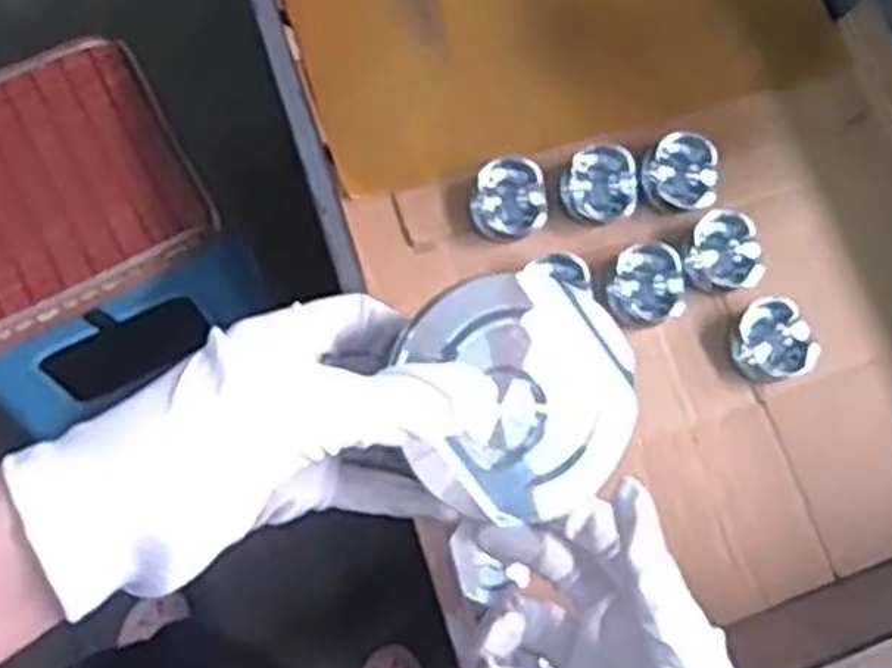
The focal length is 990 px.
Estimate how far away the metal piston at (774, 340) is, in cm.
107.2
